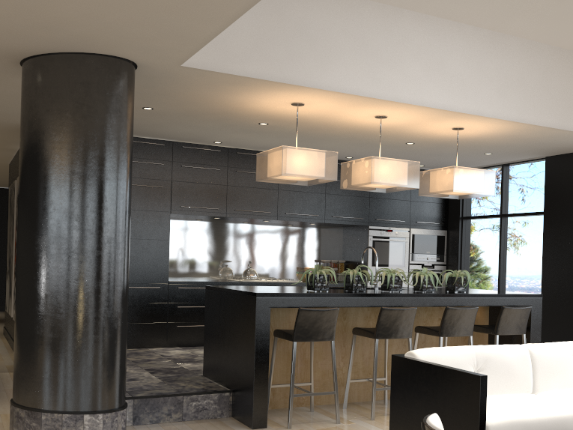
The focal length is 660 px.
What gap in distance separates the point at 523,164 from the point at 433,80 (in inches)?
135

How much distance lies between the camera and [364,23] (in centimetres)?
571

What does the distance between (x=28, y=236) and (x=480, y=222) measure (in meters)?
6.62

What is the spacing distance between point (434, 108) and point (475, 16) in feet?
3.03

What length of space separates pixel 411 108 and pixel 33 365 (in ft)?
12.5

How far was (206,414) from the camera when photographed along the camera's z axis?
17.5 ft

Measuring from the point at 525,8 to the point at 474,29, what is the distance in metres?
0.47

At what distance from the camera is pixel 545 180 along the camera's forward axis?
8363 millimetres

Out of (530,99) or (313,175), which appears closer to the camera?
(313,175)

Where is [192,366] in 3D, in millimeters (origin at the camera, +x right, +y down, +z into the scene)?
(-956, 1537, 6620)

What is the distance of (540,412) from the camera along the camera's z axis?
3.65 metres

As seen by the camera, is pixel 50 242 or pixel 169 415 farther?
pixel 169 415

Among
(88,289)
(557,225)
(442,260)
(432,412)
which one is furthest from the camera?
(442,260)

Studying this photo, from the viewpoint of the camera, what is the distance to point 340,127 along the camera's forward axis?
7.02 meters

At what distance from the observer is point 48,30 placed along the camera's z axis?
4.29 meters

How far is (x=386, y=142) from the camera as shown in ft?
25.6

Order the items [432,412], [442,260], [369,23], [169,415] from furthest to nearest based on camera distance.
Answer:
[442,260], [369,23], [169,415], [432,412]

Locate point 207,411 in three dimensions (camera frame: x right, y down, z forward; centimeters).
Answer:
(-65, 162, 535)

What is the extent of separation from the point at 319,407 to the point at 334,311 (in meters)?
1.15

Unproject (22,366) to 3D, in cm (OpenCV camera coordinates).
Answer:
(-191, 109, 473)

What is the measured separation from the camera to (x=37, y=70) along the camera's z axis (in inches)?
190

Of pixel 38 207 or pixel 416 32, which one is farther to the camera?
pixel 416 32

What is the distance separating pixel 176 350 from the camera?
771cm
